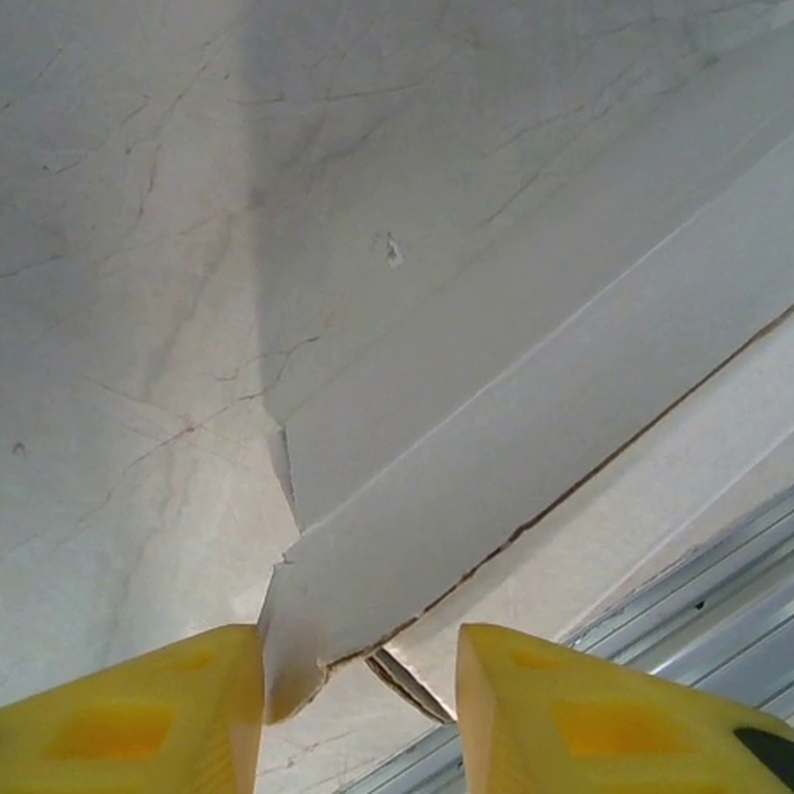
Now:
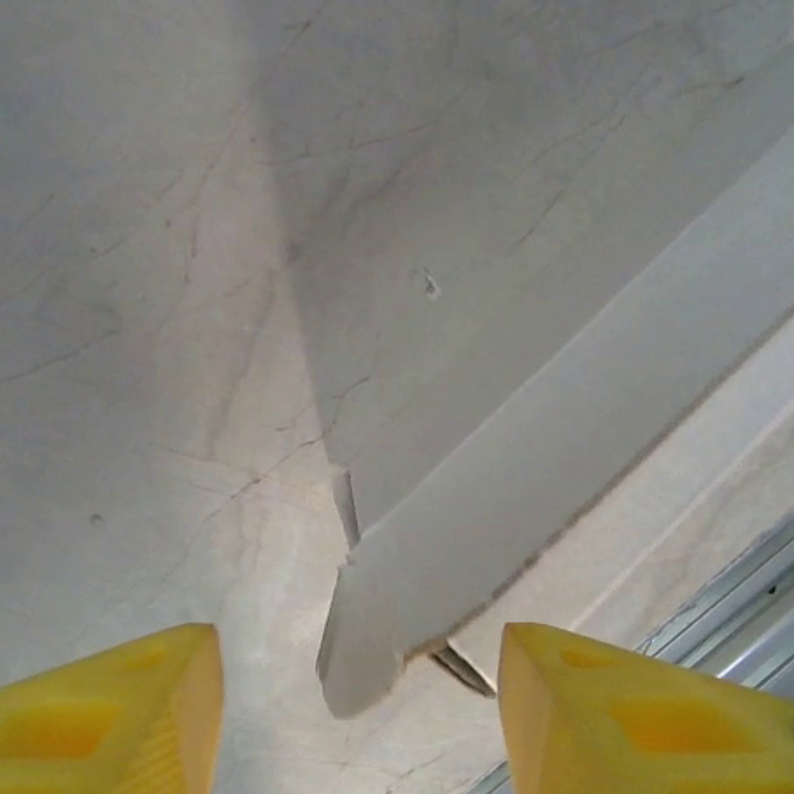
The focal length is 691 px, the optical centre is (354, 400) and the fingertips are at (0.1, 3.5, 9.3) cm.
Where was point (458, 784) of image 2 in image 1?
[362, 762]
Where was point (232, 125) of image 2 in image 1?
[206, 57]
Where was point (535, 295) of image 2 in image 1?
[497, 275]
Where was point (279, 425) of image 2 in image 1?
[220, 374]
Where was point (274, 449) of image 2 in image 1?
[212, 399]
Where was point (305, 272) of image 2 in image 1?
[266, 221]
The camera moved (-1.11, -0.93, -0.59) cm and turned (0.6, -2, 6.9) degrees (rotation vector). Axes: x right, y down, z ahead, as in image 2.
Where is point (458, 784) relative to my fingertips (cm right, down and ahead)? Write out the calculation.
Match in image 1: (362, 762)
Lens distortion: small
Without the rotation = (362, 762) rotated by (-0.6, 2, -6.9) degrees = (430, 767)
Shift in x = 430 - 458 = -28 px
Pixels from centre = 430 - 354 = 76 px
Depth = (focal length * move right - pixels from centre * move ahead) / shift = (691 * (-1.11) - 76 * (-0.59)) / (-28) = (-767.01 - (-44.84)) / (-28) = -722.17 / (-28) = 25.8 cm
Right of the camera ≈ 3.9 cm
Down from the camera ≈ 14.5 cm
Offset = (right, down, depth) - fingertips = (3.9, 14.5, 25.8) - (0.1, 3.5, 9.3) = (3.8, 11.0, 16.5) cm
Would the fingertips close on that exact spot? no
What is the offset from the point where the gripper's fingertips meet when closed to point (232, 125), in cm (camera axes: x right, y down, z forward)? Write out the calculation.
Match in image 1: (206, 57)
Lens distortion: small
Without the rotation = (206, 57) rotated by (-0.6, 2, -6.9) degrees = (193, 87)
Shift in x = 193 - 232 = -39 px
Pixels from centre = 193 - 354 = -161 px
Depth = (focal length * move right - pixels from centre * move ahead) / shift = (691 * (-1.11) - (-161) * (-0.59)) / (-39) = (-767.01 - 94.99) / (-39) = -862 / (-39) = 22.1 cm
Right of the camera = (x - centre x) * depth / focal length = (232 - 354) * 22.1 / 691 = -3.9 cm
Down from the camera = (y - centre y) * depth / focal length = (125 - 400) * 22.1 / 691 = -8.8 cm
Offset = (right, down, depth) - fingertips = (-3.9, -8.8, 22.1) - (0.1, 3.5, 9.3) = (-4.0, -12.3, 12.8) cm
Would the fingertips close on that exact spot? no
